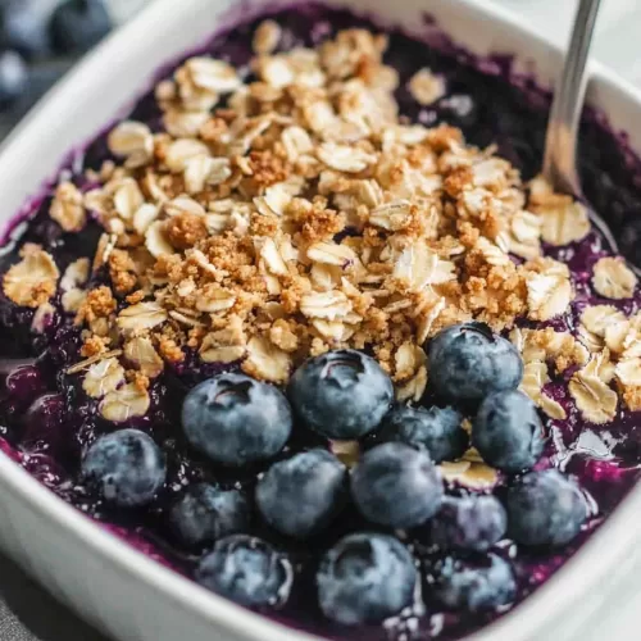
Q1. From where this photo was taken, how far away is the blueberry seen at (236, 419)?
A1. 235 mm

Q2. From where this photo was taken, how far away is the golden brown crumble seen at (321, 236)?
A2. 261 mm

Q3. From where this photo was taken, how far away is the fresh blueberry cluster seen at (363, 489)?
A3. 228 mm

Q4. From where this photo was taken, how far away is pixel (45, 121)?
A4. 285 mm

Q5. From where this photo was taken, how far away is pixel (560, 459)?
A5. 245 mm

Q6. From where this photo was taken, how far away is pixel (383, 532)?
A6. 232 mm

